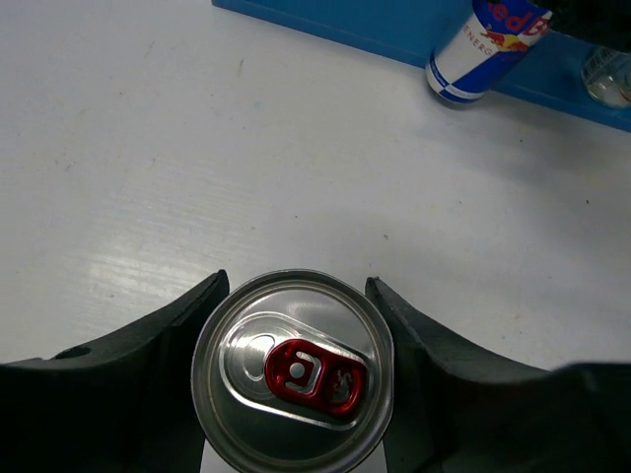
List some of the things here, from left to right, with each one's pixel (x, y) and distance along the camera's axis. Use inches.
- blue red bull can: [494, 37]; 9.0 in
- clear glass jar: [605, 72]; 11.5 in

